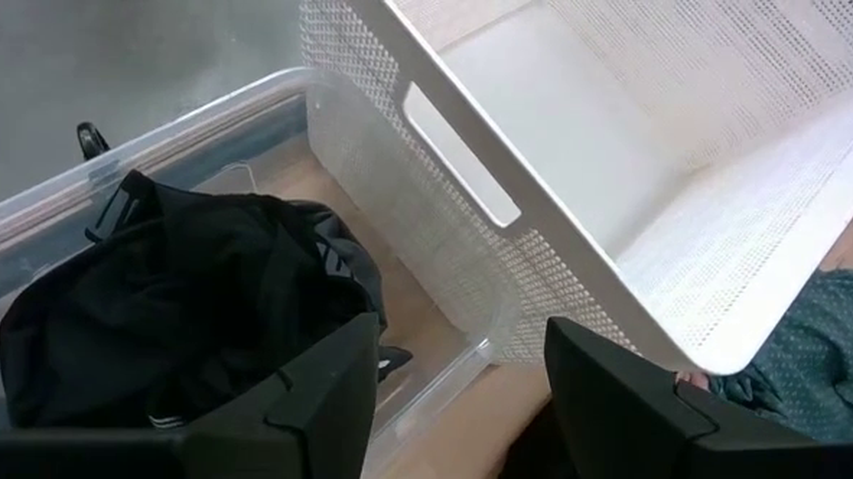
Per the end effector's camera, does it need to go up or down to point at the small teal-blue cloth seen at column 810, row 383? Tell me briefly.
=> Should be down.
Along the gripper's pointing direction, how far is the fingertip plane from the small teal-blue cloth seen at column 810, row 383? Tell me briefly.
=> 24.0 cm in the pointing direction.
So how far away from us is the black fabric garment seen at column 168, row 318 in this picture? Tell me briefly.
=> 19.3 cm, roughly.
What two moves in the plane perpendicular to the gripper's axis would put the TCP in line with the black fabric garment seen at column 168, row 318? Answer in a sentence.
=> It's 11.7 cm left and 3.2 cm down in the gripper's frame.
